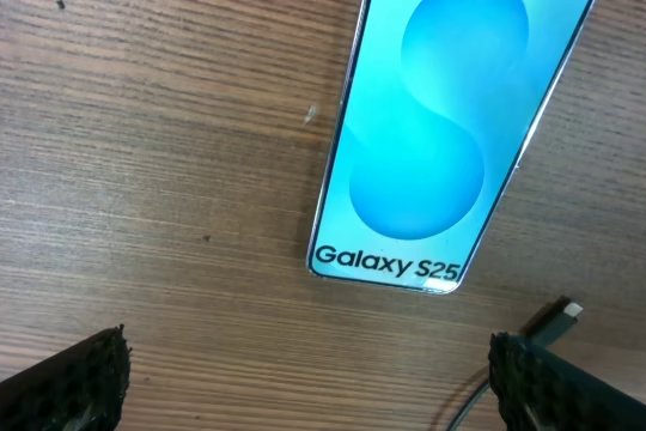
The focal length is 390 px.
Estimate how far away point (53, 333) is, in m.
0.19
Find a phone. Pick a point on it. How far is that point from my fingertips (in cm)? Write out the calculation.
Where the fingertips would meet: at (312, 354), depth: about 9.5 cm
Phone: at (457, 61), depth: about 12.7 cm
Ahead = object depth - fingertip depth = 12.7 - 9.5 = 3.2 cm
Right of the fingertips: about 4.7 cm
Down from the fingertips: about -8.5 cm
Distance = sqrt(ahead^2 + right^2 + down^2) = sqrt(3.2^2 + 4.7^2 + (-8.5)^2) = 10.2 cm
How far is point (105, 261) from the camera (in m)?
0.17
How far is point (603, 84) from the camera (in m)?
0.14
